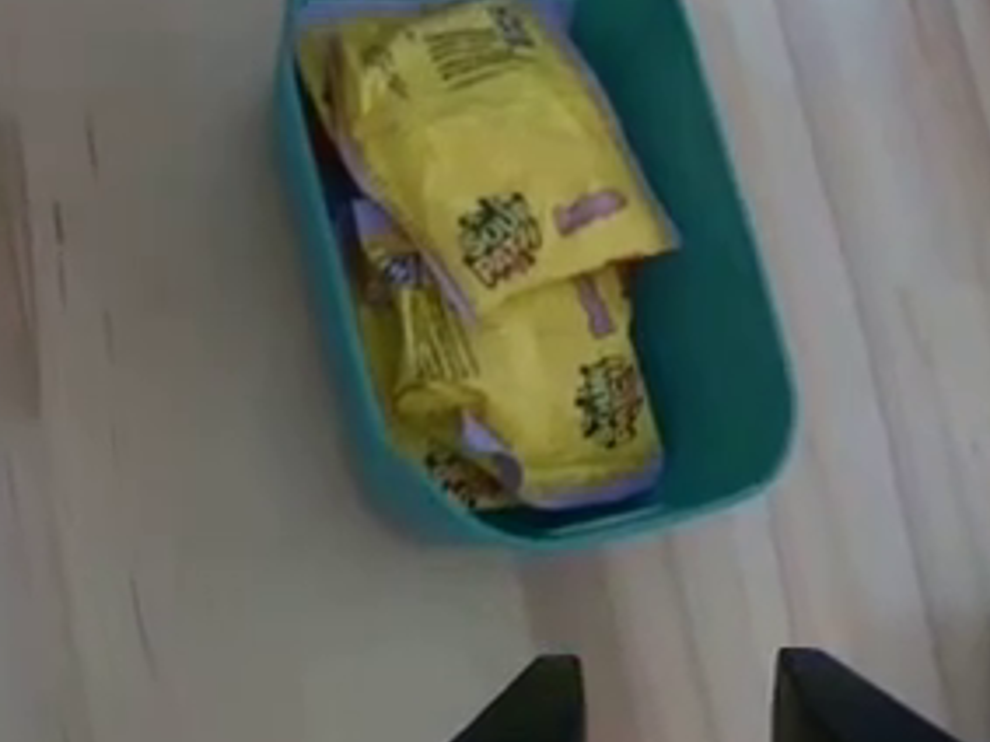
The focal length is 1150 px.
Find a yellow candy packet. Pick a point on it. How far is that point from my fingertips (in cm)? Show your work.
Where the fingertips would meet: at (653, 695), depth ≈ 10.9 cm
Yellow candy packet: at (481, 141), depth ≈ 27.0 cm
Forward = object depth - fingertip depth = 27.0 - 10.9 = 16.1 cm
Right of the fingertips ≈ -2.5 cm
Down from the fingertips ≈ -10.3 cm
Straight-line distance = √(forward² + right² + down²) = √(16.1² + (-2.5)² + (-10.3)²) = 19.3 cm
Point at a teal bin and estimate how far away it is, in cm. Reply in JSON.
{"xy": [708, 323], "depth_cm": 29.8}
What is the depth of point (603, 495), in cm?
29.7
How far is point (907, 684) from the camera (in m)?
0.36
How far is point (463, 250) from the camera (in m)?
0.27
